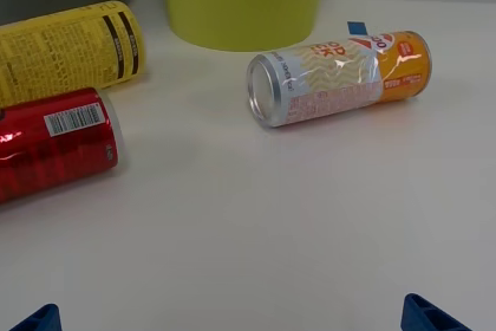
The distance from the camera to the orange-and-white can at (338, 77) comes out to 324 mm.
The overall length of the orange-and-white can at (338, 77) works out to 139 mm.
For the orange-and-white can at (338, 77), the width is 50 mm.
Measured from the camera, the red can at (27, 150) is 254 mm away.
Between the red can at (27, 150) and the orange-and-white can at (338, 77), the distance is 207 mm.
